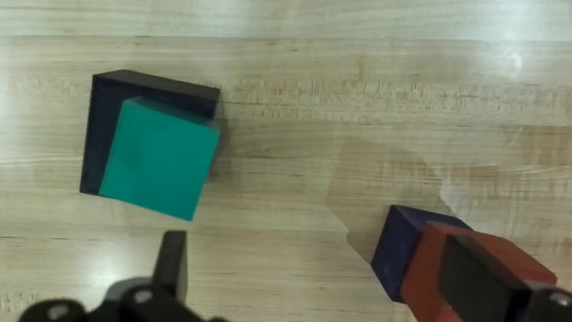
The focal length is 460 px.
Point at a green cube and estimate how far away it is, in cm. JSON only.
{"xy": [166, 139], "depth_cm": 20.6}
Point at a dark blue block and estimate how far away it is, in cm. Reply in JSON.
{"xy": [408, 218], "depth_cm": 30.3}
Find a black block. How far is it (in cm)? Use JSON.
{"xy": [120, 85], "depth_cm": 24.1}
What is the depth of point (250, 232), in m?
0.339
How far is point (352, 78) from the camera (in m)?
0.303
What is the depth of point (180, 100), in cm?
24.4
